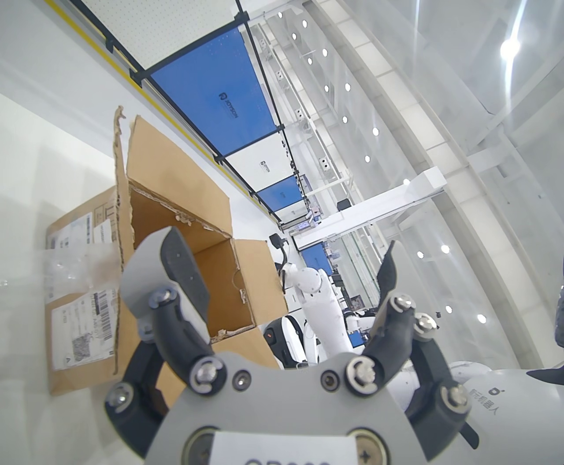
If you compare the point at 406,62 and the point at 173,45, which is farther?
the point at 406,62

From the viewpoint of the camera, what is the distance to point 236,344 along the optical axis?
1.180 feet

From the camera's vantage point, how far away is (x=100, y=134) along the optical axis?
4.101 ft

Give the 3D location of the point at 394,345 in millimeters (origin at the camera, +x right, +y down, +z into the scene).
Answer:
(35, 37, 67)

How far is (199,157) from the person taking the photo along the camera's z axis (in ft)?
8.425

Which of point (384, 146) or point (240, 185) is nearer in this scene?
point (240, 185)

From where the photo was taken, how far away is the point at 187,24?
162.7 centimetres

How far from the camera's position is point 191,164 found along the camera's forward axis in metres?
0.441

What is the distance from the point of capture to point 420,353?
0.074m

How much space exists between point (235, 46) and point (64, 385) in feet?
8.400

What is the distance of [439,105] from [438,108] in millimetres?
56

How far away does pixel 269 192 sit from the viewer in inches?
169.87

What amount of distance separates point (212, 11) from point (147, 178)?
2200 mm

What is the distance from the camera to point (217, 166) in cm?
304.7

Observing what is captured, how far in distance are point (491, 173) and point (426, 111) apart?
1891 mm

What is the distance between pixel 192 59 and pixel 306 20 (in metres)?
6.364

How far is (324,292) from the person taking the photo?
0.606 metres

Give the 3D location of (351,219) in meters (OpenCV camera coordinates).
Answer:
(1.566, -0.308, 5.114)

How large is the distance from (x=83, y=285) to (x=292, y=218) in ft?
17.791

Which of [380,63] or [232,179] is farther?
[380,63]

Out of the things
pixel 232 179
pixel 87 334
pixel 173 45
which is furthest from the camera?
pixel 232 179

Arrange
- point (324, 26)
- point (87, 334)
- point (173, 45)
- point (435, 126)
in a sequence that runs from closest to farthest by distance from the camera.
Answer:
point (87, 334), point (173, 45), point (435, 126), point (324, 26)

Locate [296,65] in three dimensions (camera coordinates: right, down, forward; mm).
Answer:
(290, -5362, 6564)
